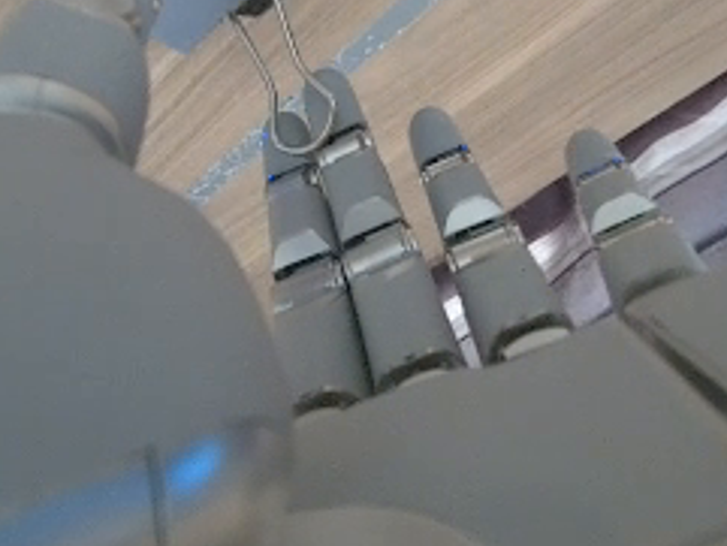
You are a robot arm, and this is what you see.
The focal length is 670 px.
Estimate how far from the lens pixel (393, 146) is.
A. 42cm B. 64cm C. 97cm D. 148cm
A. 42cm
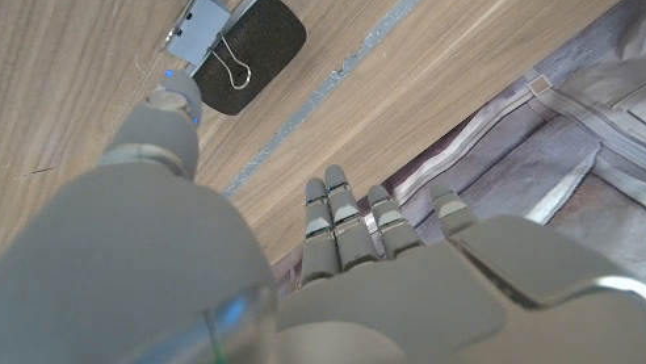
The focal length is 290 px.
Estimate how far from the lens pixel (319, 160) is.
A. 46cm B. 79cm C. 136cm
A. 46cm
